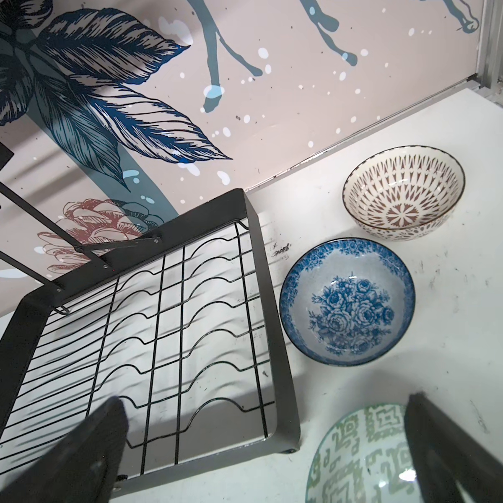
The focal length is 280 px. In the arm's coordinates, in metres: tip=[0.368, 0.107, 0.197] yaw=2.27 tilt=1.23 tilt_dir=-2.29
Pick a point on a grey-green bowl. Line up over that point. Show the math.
Grey-green bowl: at (356, 453)
Where the gripper would land: (346, 468)
Offset right in the picture ≈ 0.008 m
Offset up in the picture ≈ 0.009 m
Picture right, in the arm's axes = (cos(yaw), sin(yaw)) = (cos(2.27), sin(2.27)) = (-0.644, 0.765)
Picture up, in the arm's axes = (-sin(yaw), cos(yaw)) = (-0.765, -0.644)
Move = offset right · picture right + offset up · picture up = 0.008 · (-0.644, 0.765) + 0.009 · (-0.765, -0.644) = (-0.012, 0.000) m
Goal = tip + move = (0.368, 0.107) + (-0.012, 0.000) = (0.356, 0.107) m
Length of the move = √((-0.012)² + 0.000²) = 0.012 m
Lined up already (within 0.02 m)? 0.012 < 0.02, so yes
